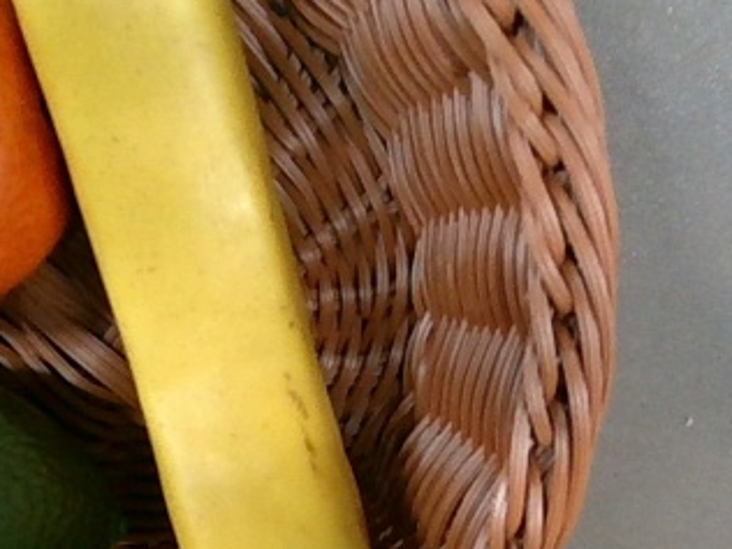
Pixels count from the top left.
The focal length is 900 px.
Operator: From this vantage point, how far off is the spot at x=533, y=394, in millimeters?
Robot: 147 mm
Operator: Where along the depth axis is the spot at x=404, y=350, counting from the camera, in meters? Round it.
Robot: 0.20 m
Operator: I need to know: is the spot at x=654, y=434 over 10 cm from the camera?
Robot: yes
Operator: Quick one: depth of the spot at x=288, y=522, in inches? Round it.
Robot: 6 in
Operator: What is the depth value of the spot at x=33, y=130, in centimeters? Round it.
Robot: 16 cm
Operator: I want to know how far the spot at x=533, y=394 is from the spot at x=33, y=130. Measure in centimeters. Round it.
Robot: 10 cm
